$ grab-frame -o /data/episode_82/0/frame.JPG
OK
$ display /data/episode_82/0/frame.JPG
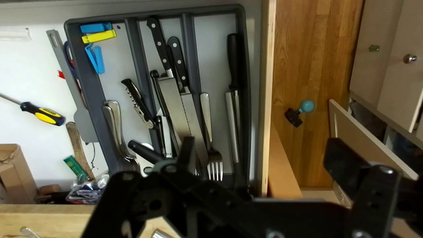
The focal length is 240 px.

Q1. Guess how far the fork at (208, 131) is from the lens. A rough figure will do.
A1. around 56 centimetres

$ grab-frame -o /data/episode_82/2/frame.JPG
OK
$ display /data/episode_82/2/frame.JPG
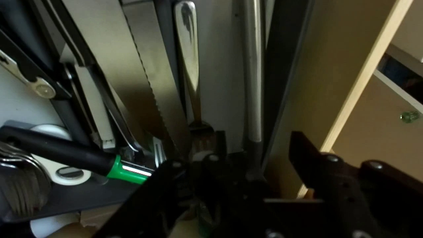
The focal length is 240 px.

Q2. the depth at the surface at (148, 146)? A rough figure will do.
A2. around 29 centimetres

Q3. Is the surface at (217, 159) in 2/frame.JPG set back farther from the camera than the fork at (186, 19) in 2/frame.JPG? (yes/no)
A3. no

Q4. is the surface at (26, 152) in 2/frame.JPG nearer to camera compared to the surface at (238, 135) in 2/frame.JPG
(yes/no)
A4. yes

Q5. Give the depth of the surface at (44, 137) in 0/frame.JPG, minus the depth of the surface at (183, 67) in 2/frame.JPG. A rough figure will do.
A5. 37 centimetres

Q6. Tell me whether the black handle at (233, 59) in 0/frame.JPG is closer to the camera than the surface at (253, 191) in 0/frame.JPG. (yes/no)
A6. yes

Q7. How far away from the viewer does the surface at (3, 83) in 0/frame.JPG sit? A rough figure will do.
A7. around 55 centimetres

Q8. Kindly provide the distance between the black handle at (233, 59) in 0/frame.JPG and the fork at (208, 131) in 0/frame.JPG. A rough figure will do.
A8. around 18 centimetres

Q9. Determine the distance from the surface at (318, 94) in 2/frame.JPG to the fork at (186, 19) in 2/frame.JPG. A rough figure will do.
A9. around 14 centimetres

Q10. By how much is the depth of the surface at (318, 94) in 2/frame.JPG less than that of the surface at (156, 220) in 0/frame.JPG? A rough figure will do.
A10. 22 centimetres

